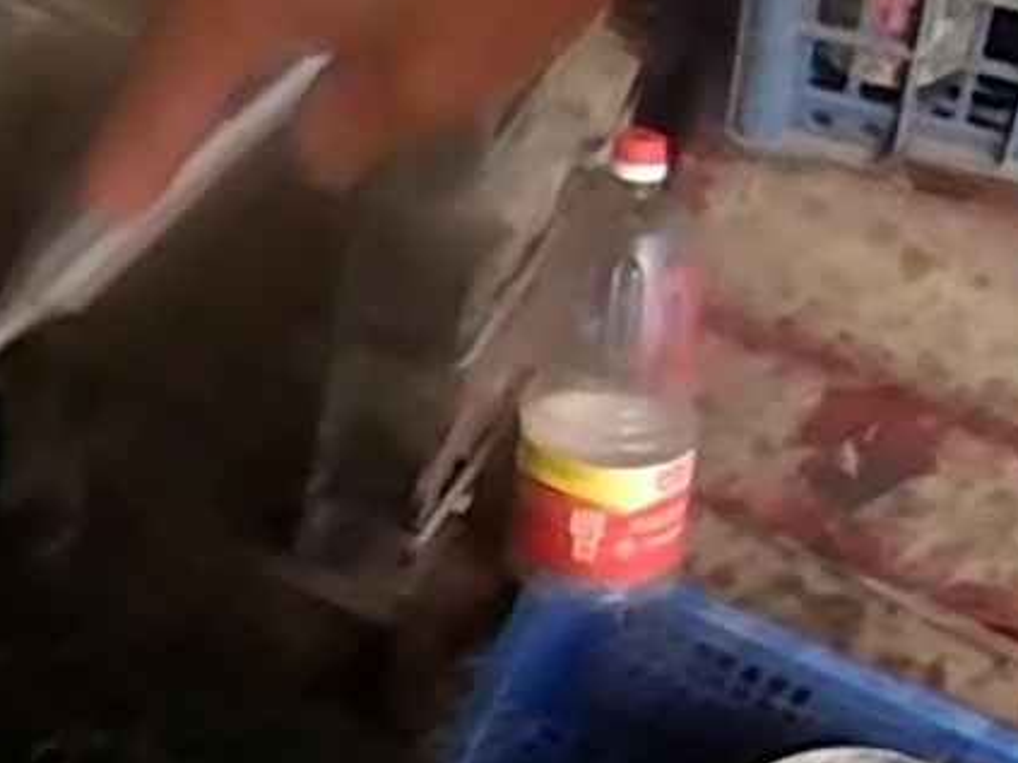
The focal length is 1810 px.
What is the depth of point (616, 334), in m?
1.118
